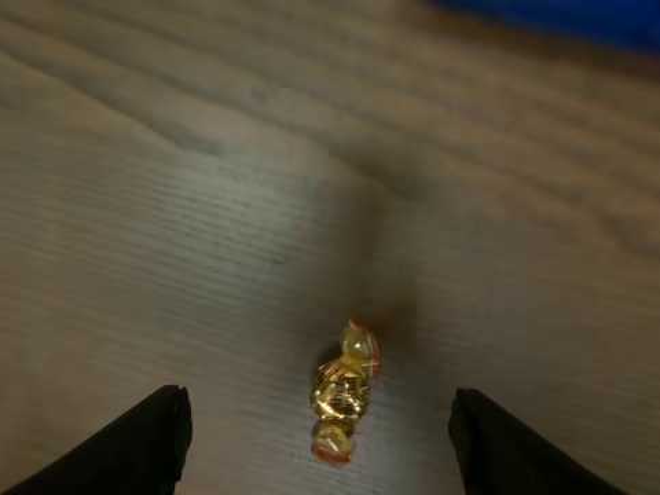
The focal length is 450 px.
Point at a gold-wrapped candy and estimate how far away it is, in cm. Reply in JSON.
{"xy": [348, 373], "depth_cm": 16.4}
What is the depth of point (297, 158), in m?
0.173
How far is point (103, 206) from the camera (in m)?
0.177
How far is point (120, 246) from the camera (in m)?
0.179
